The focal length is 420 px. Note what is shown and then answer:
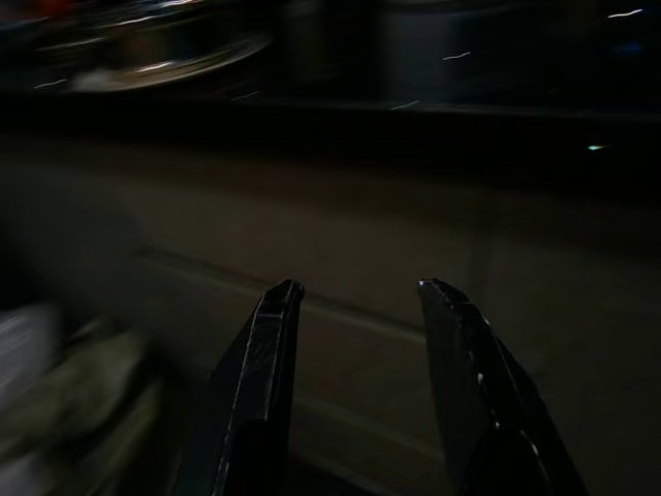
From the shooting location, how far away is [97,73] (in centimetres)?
37.8

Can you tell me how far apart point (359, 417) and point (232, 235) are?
12.03 inches

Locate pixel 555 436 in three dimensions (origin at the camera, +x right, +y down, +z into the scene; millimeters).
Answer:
(34, 30, 64)

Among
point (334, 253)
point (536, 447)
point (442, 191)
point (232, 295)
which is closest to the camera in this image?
point (536, 447)

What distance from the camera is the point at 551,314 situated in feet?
0.981

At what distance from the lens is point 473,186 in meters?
0.262

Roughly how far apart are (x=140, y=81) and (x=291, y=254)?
0.651ft

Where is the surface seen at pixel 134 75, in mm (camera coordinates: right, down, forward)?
(-171, -143, 360)

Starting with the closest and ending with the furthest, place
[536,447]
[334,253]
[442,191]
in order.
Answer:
[536,447], [442,191], [334,253]

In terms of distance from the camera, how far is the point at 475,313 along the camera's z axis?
0.282 ft

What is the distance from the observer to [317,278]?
404mm

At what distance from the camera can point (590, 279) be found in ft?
0.876

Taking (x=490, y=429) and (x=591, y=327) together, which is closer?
(x=490, y=429)

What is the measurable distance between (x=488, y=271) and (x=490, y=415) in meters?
0.250

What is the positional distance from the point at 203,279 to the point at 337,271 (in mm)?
216

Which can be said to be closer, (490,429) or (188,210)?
(490,429)

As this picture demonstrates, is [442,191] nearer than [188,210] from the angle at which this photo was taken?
Yes

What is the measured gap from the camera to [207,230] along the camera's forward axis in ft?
1.471

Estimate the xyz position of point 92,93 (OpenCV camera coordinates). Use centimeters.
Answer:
(-21.6, -13.4, 37.5)

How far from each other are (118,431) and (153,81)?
0.565 m

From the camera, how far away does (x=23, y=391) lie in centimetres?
66.9

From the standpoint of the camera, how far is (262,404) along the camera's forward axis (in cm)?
6.6

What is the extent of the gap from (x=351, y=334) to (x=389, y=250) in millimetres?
137
